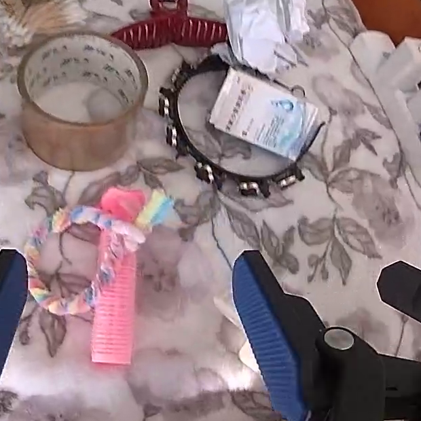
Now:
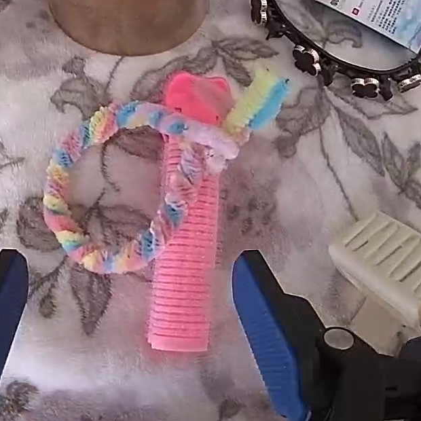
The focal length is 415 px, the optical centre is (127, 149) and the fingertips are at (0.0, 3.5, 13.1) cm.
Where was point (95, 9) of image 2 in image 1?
[55, 139]
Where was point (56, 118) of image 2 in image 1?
[29, 214]
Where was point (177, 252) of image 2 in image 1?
[109, 300]
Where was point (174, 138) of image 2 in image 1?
[106, 230]
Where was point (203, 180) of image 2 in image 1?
[124, 256]
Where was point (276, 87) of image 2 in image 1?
[165, 202]
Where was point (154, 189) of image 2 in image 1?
[94, 262]
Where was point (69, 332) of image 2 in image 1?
[39, 354]
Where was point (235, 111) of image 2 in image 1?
[141, 215]
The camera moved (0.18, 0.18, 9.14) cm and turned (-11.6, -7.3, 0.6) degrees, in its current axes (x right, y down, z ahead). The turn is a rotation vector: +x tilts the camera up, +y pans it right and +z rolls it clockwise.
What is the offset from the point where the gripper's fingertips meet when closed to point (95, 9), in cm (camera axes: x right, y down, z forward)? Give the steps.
Same point in image 1: (55, 139)
Lens distortion: too large to triangulate
Depth by eye: about 16.7 cm
Right of the camera: about -1.3 cm
Down from the camera: about -5.9 cm
From the fingertips = (right, down, depth) - fingertips = (-1.3, -5.9, 16.7) - (0.0, 3.5, 13.1) = (-1.3, -9.4, 3.6) cm
Between the fingers? no
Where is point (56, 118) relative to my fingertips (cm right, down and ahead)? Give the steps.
Same point in image 1: (29, 214)
Lens distortion: too large to triangulate
Depth by eye: about 18.2 cm
Right of the camera = (x - centre x) * depth / focal length = (56 - 127) * 18.2 / 415 = -3.1 cm
Down from the camera = (y - centre y) * depth / focal length = (118 - 149) * 18.2 / 415 = -1.4 cm
From the fingertips = (right, down, depth) - fingertips = (-3.1, -1.4, 18.2) - (0.0, 3.5, 13.1) = (-3.1, -4.9, 5.1) cm
Between the fingers? no
